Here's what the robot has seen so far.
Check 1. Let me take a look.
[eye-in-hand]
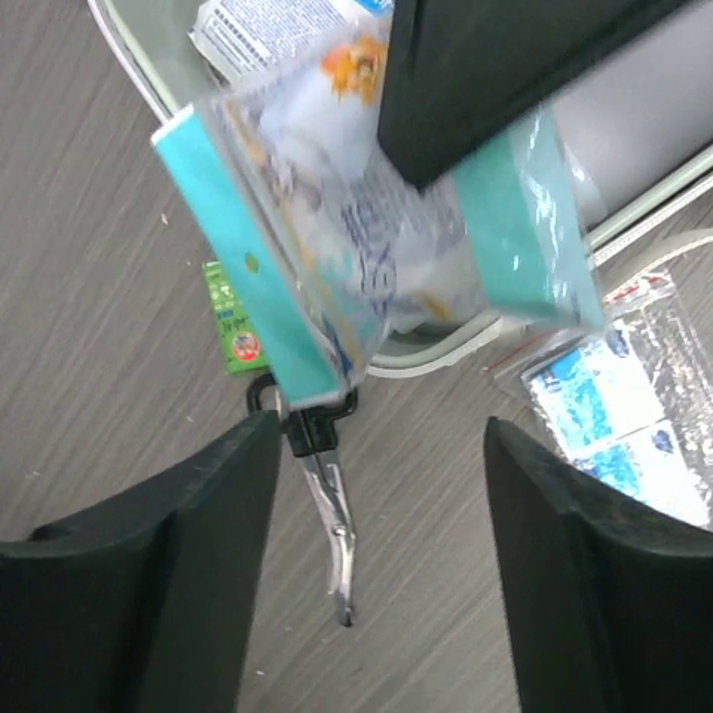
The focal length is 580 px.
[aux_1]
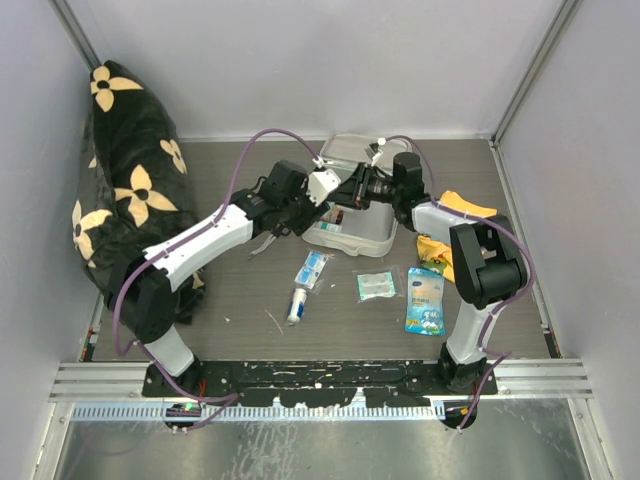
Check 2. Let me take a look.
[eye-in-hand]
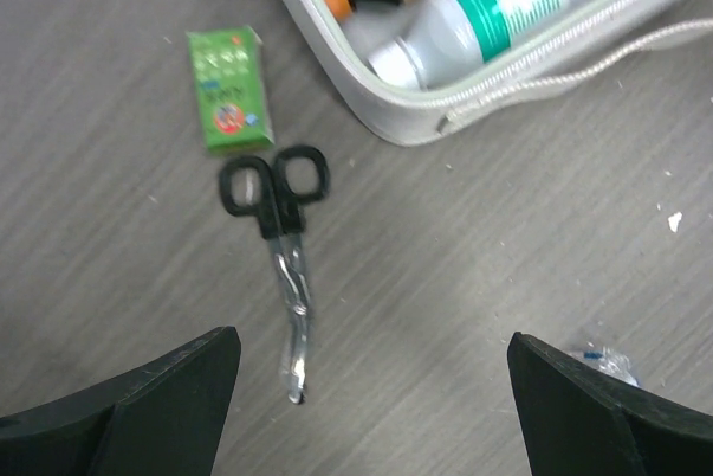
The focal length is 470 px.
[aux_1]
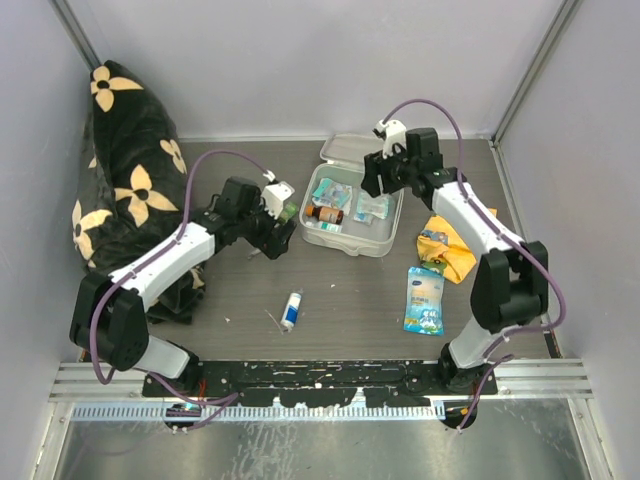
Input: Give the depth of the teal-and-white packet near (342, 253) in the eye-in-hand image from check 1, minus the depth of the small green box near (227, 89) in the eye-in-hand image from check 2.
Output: -13.6cm
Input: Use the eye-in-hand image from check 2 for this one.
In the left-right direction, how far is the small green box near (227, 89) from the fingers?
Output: Left 7.6cm
